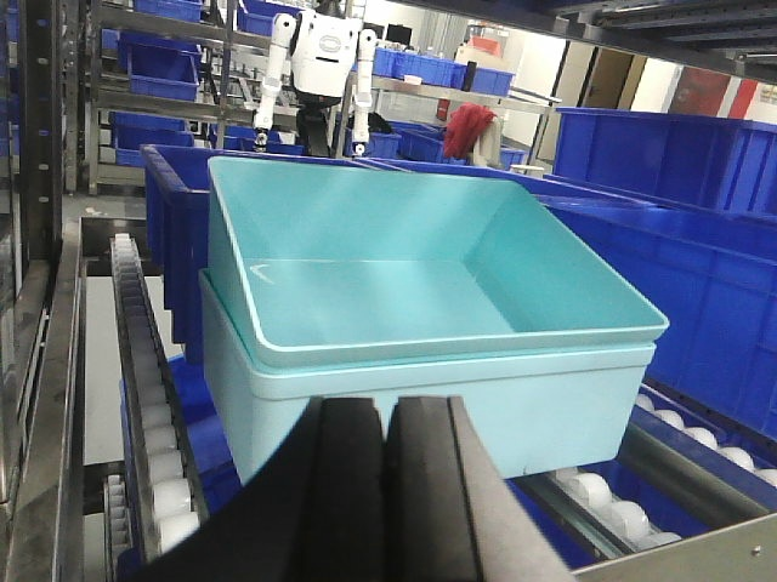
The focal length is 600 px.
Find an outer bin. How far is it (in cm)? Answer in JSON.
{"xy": [335, 267], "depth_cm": 56.7}
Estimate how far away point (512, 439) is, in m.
0.429
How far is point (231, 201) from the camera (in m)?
0.519
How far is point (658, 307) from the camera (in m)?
0.658
